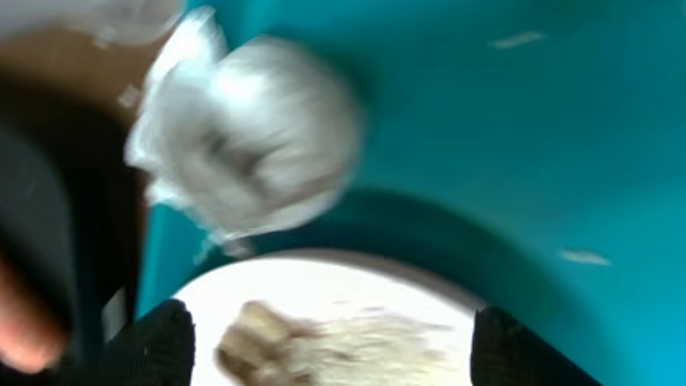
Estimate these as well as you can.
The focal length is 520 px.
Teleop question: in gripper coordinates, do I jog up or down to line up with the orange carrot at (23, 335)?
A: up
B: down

B: down

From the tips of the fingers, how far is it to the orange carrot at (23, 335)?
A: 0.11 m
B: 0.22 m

B: 0.22 m

